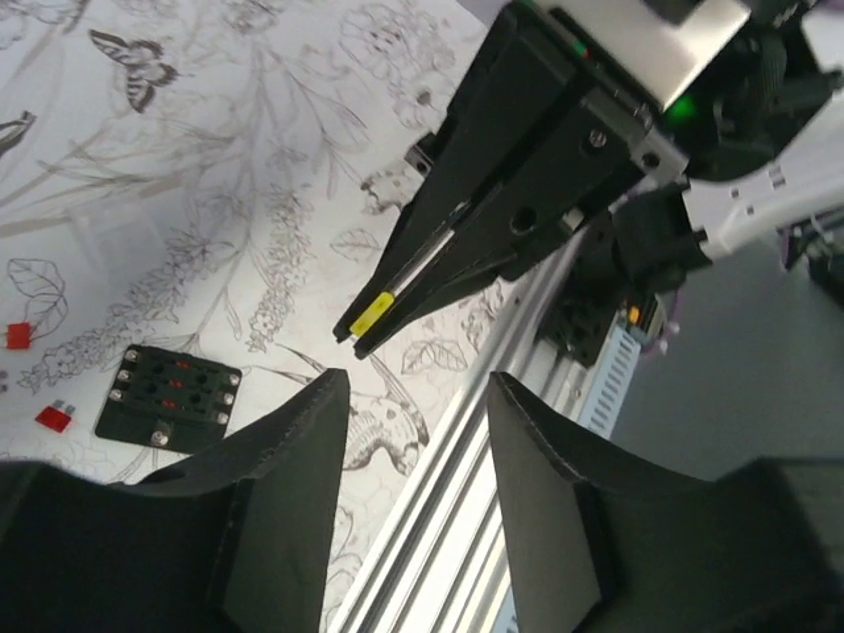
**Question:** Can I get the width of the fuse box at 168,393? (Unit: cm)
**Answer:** Something like 8.5 centimeters.

